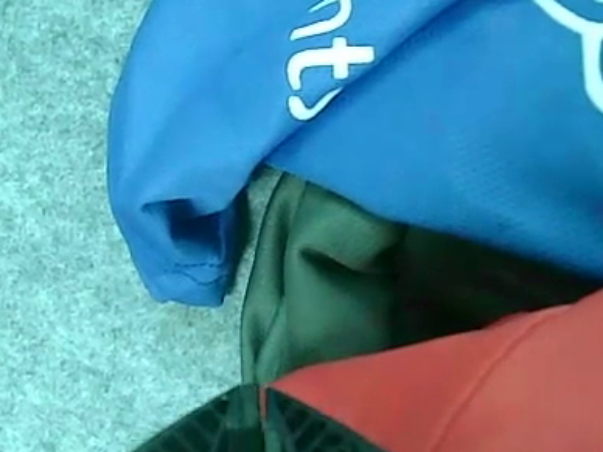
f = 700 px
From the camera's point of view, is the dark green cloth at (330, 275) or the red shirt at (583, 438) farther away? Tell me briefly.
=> The dark green cloth is more distant.
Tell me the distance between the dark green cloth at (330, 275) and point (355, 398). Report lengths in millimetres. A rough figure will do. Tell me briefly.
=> Approximately 40 millimeters.
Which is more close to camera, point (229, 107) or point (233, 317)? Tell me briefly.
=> Point (229, 107), it seems.
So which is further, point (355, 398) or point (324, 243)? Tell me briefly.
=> That would be point (324, 243).
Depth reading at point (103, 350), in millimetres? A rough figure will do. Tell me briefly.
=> Roughly 219 millimeters from the viewpoint.
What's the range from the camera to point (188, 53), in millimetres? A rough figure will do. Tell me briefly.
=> Its depth is about 178 millimeters.
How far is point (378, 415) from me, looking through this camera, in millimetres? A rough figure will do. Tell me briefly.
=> Point (378, 415) sits about 118 millimeters away.
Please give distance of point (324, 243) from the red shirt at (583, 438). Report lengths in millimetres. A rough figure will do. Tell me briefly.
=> Approximately 70 millimeters.
